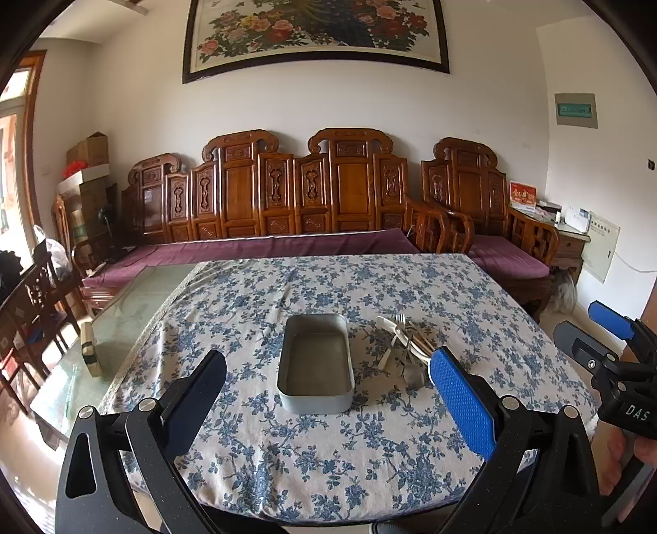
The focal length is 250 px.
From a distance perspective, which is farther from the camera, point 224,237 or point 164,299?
point 224,237

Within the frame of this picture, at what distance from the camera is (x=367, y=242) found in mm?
1328

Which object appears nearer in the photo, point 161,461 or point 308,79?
point 161,461

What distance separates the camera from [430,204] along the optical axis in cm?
133.2

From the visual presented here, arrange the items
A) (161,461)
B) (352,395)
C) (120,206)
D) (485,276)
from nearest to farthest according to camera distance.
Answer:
1. (161,461)
2. (352,395)
3. (485,276)
4. (120,206)

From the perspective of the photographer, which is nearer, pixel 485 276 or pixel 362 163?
pixel 485 276

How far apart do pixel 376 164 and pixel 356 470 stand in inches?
59.34

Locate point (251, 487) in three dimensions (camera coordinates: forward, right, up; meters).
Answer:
(0.250, -0.107, -0.288)

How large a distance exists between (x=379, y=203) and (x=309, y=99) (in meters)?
0.808

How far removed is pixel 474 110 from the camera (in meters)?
1.247

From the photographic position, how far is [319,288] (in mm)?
721

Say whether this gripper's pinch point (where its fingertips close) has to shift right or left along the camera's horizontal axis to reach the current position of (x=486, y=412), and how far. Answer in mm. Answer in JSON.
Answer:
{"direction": "right", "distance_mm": 53}

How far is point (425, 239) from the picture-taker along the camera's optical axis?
3.938 feet

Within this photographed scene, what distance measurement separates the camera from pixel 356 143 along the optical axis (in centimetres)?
137.3

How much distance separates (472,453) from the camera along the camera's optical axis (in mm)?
273

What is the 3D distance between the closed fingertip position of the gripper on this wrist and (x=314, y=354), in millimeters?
382

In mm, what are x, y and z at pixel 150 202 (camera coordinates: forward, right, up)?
(1448, -1301, 566)

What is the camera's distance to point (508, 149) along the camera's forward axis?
1.338 m

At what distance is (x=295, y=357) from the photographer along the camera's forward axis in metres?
0.489

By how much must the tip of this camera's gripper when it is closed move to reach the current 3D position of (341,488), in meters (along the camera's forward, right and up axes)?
(0.126, 0.018, -0.248)

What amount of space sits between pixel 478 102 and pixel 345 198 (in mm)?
1250

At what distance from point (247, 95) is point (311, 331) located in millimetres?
1546

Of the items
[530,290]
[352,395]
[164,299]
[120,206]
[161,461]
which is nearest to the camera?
[161,461]

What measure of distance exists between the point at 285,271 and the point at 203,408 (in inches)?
29.29

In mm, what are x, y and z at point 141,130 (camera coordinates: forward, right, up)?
(1252, -1401, 1121)

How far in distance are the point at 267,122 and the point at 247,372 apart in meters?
1.484

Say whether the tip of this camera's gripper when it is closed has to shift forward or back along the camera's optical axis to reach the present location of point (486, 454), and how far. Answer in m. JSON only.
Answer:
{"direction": "back", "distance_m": 0.075}
